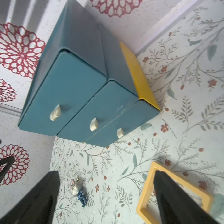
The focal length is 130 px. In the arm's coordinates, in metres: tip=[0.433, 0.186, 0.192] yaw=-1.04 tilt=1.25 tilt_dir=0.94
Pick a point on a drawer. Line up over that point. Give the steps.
Drawer: pixel (74, 88)
Where the gripper would land: (195, 190)
Gap right in the image ~ -0.065 m
Gap up in the image ~ 0.119 m
Image right, in the arm's axes = (cos(yaw), sin(yaw)) = (cos(-1.04), sin(-1.04)) = (0.506, -0.862)
Image up, in the arm's axes = (-sin(yaw), cos(yaw)) = (0.862, 0.506)
Move = gap right * image right + gap up * image up = -0.065 * (0.506, -0.862) + 0.119 * (0.862, 0.506) = (0.070, 0.116) m
New position = tip + move = (0.433, 0.186) + (0.070, 0.116) = (0.503, 0.302) m
Distance to move = sqrt(0.070**2 + 0.116**2) = 0.135 m
Lined up to begin with (within 0.02 m)? 0.135 >= 0.02, so no
